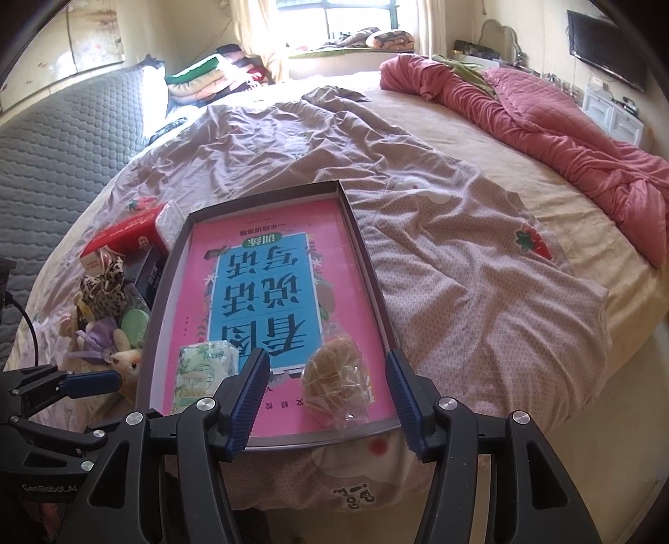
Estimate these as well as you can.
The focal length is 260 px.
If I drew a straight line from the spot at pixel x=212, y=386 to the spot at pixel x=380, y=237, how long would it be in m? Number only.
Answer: 0.233
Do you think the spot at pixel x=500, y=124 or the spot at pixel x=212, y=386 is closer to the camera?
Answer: spot at pixel x=212, y=386
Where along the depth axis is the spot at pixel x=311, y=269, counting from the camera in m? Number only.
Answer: 0.274
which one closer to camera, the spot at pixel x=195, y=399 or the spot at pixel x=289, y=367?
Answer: spot at pixel x=195, y=399
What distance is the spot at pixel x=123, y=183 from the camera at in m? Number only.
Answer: 0.536
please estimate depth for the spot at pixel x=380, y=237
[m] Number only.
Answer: 0.293
